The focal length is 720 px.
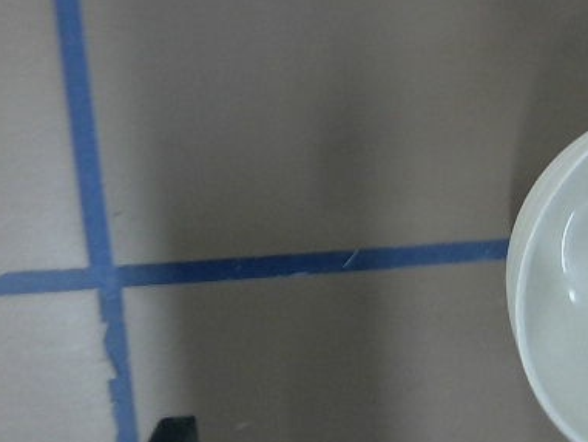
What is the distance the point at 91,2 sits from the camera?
31.5 centimetres

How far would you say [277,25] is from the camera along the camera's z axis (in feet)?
1.034

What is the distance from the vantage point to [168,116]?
1.070ft

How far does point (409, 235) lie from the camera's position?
0.335 metres

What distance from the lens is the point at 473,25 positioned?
12.31 inches

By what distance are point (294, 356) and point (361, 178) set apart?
0.092 metres

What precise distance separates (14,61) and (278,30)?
0.116 m

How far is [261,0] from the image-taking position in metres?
0.313

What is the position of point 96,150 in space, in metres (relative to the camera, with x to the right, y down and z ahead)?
(-0.088, -0.032, 0.329)

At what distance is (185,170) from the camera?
1.088ft

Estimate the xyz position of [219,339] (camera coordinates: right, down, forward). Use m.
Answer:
(-0.035, 0.056, 0.348)

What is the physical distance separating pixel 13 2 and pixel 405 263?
0.209 meters

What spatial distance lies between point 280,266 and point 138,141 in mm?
86

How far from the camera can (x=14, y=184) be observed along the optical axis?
0.335 meters

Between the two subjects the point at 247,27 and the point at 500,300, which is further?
the point at 500,300

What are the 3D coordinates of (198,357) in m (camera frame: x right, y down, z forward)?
(-0.045, 0.064, 0.350)

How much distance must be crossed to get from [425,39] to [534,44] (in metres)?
0.051

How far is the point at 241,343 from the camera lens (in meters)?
0.348

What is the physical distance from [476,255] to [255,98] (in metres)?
0.127

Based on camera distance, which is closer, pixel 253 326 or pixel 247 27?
pixel 247 27

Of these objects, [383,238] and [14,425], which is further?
[14,425]
